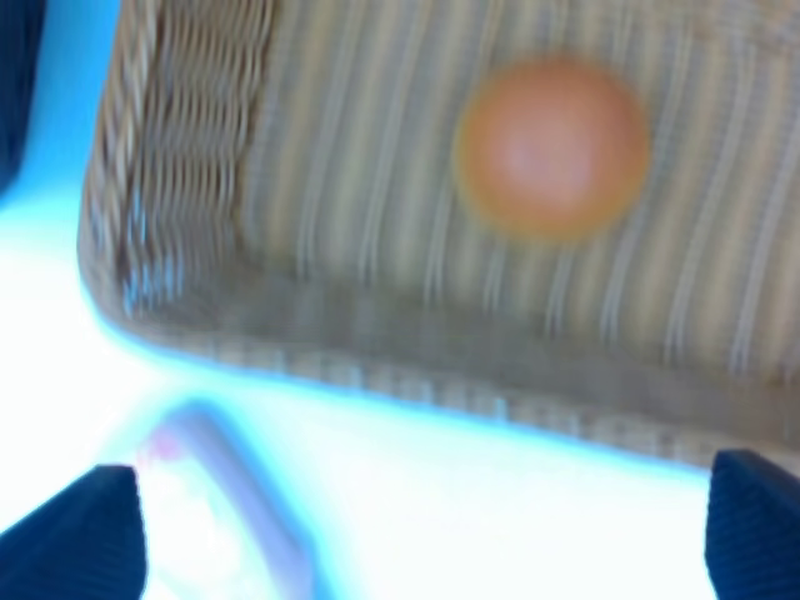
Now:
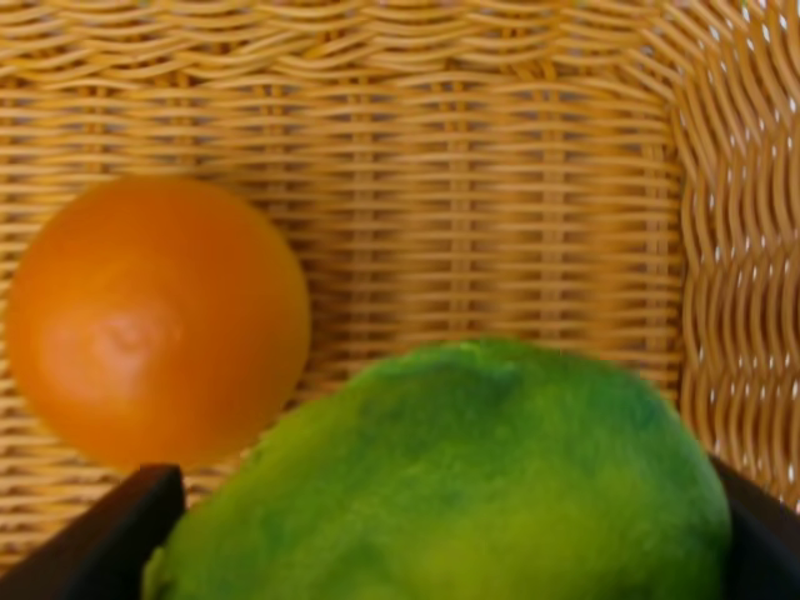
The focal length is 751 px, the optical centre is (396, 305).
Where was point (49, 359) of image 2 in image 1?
[495, 156]
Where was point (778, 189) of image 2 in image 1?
out of view
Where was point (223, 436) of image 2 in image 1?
[569, 234]
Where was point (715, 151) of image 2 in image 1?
out of view
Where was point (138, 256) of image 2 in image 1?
[570, 103]
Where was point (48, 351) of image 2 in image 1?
[495, 151]
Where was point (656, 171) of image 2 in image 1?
out of view
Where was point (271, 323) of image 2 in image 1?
[624, 167]
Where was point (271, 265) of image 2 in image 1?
[630, 130]
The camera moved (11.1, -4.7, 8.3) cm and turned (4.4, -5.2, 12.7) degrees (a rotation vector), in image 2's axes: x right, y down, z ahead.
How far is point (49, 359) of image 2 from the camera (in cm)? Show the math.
In image 1: (495, 156)
Lens distortion: small
Corrected for the turn = (495, 156) rotated by (-4.4, 5.2, -12.7) degrees = (534, 187)
Parallax in x = 534 - 49 = 485 px
Pixels from centre = 534 - 396 = 138 px
Depth = (focal length * move right - pixels from centre * move ahead) / parallax = (751 * 11.1 - 138 * 8.3) / 485 = (8336.1 - 1145.4) / 485 = 7190.7 / 485 = 14.8 cm
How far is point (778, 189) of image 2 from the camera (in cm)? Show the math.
In image 1: out of view, so can't triangulate
Depth ~ 16.6 cm
